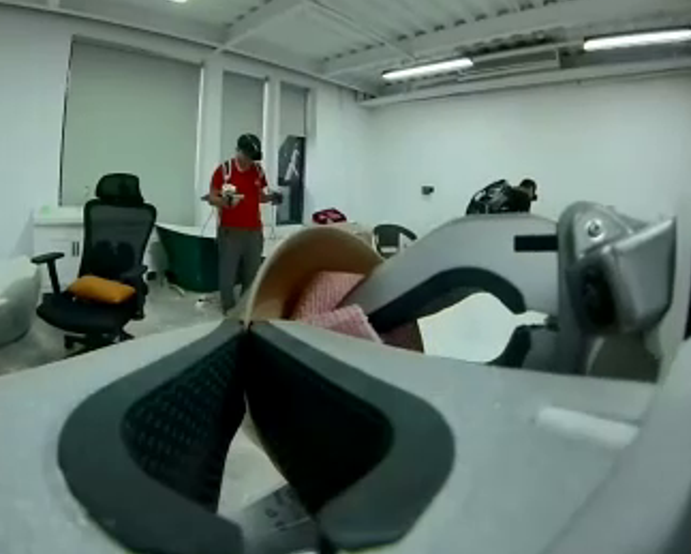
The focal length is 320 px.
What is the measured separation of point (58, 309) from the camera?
133.7 cm

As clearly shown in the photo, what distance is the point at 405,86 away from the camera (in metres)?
4.591

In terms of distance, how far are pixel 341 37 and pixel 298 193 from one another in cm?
228.6

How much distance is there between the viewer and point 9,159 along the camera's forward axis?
5.362ft

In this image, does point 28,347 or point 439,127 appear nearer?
point 28,347

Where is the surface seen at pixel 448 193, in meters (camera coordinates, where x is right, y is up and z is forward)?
(1.583, 1.177, 4.924)

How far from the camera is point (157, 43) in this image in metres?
2.331

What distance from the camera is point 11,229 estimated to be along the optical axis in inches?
72.42

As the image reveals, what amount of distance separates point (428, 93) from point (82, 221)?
4.775 metres

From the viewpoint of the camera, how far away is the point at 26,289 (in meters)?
1.541

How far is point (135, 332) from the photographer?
210.3 centimetres

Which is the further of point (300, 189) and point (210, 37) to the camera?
point (300, 189)

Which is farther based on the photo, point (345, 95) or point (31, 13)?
point (345, 95)

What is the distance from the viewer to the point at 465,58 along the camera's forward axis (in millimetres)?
3212

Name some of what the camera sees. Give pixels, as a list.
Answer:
- bowl (287,259)

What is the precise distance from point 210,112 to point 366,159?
2.993 meters

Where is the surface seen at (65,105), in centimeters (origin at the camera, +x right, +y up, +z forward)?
(-247.6, 138.5, 187.0)

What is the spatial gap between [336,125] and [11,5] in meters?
4.557
